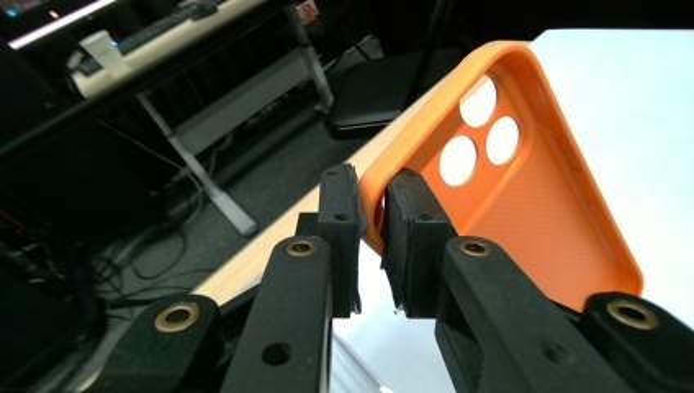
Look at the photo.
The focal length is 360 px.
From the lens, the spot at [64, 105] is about 1191 millimeters away.
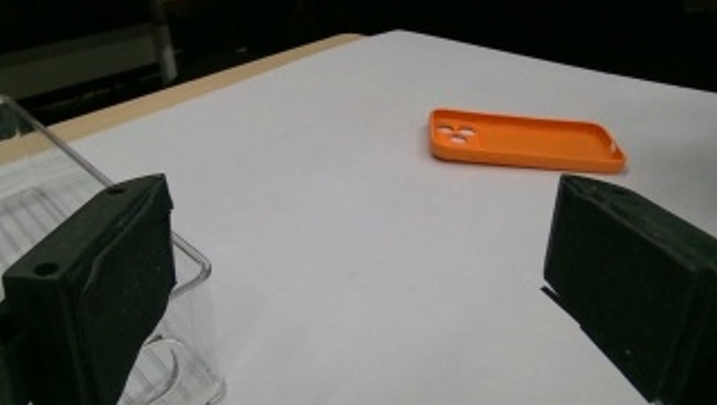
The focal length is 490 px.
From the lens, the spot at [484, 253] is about 308 millimeters away.
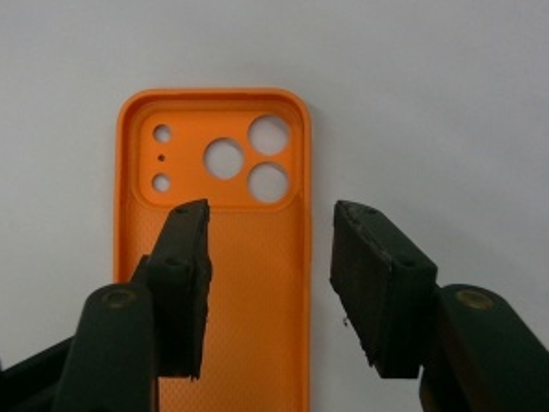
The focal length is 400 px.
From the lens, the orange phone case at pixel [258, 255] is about 161 millimeters away.
